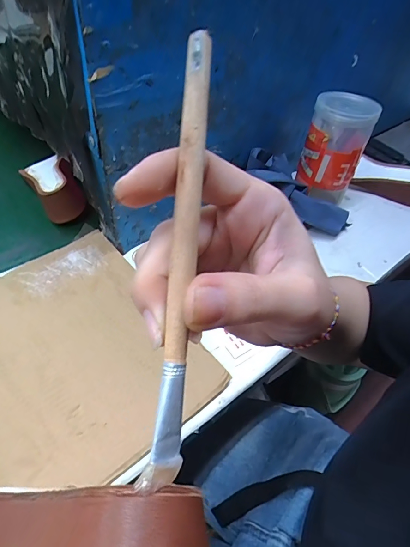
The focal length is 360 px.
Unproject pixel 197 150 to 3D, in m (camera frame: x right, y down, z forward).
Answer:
(-0.003, -0.044, 0.128)

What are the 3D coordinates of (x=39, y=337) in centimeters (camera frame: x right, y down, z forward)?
(-18.8, 7.2, 40.3)

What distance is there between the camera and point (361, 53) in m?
0.54

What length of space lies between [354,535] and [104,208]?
393 mm

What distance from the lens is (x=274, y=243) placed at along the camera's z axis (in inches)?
6.16

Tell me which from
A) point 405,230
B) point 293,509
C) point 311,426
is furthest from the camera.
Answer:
point 405,230

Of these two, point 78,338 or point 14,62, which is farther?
point 14,62

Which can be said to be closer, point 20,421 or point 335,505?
point 335,505

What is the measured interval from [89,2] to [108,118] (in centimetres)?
9.7

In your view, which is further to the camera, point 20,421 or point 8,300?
point 8,300

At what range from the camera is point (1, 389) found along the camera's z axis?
36.3 centimetres

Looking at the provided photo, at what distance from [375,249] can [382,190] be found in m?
0.15

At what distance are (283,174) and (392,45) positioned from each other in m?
0.28

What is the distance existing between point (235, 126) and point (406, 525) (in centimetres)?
44.6

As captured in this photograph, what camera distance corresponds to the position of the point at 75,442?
0.33 meters

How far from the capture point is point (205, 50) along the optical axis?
0.431 feet

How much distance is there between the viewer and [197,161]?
0.13m

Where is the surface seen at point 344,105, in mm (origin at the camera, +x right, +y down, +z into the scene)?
(190, -229, 485)

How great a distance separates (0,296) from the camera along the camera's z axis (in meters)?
0.43

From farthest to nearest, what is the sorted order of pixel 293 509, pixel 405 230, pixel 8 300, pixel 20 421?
1. pixel 405 230
2. pixel 8 300
3. pixel 293 509
4. pixel 20 421

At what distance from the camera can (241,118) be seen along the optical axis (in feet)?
1.57

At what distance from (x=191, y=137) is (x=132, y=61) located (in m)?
0.27

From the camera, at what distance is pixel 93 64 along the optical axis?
12.32 inches
